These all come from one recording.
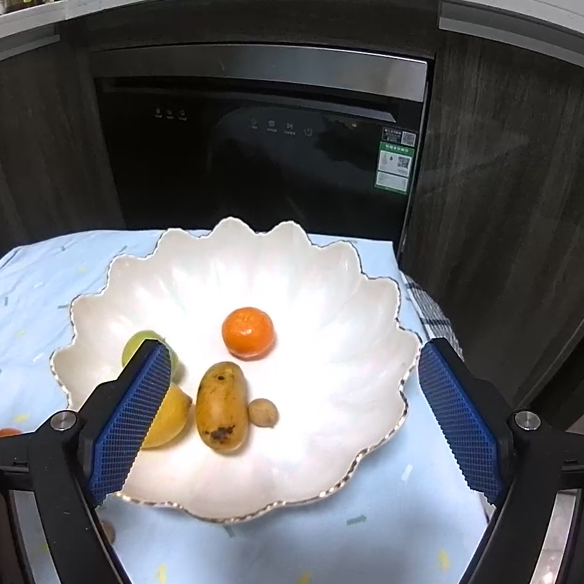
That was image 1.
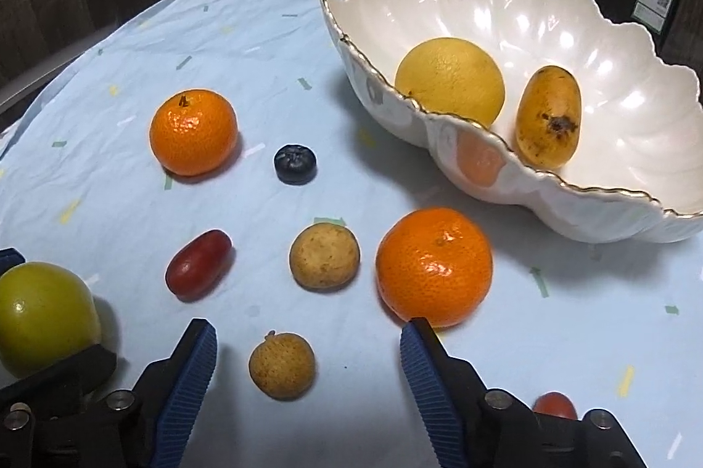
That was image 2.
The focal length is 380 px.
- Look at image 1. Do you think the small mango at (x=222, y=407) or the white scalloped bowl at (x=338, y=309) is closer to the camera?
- The small mango
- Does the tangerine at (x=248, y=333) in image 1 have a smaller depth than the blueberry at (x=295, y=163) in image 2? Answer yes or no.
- No
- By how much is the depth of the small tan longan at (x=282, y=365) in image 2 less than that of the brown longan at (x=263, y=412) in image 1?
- 14.0 centimeters
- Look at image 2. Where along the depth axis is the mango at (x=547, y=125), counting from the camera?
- 15.0 centimeters
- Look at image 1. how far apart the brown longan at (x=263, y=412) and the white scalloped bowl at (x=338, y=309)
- 12.1 centimeters
